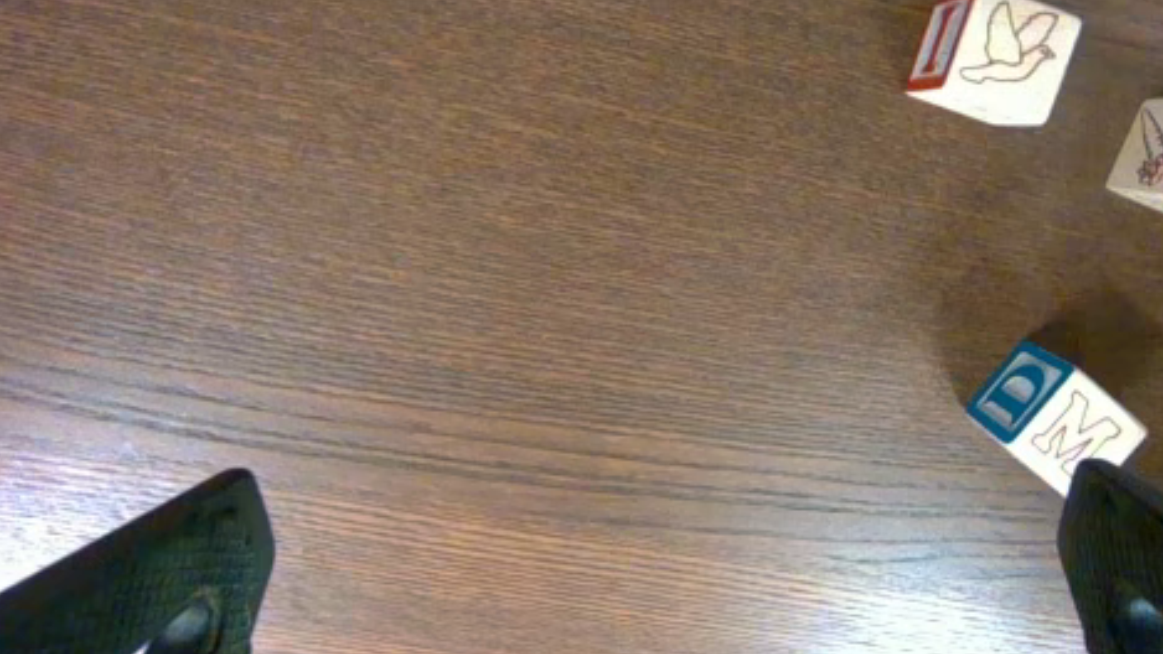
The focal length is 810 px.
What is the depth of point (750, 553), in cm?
25.4
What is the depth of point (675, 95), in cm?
23.4
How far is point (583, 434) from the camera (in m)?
0.24
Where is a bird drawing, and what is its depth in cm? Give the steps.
Location: (1012, 48)
Edge pixels: (988, 41), (1053, 57)
Apparent span = √((1053 - 988)² + (57 - 41)²) = 67 px
Physical span ≈ 1.8 cm
Depth = focal length × physical span / apparent span = 810 × 1.8 / 67 = 21.8 cm
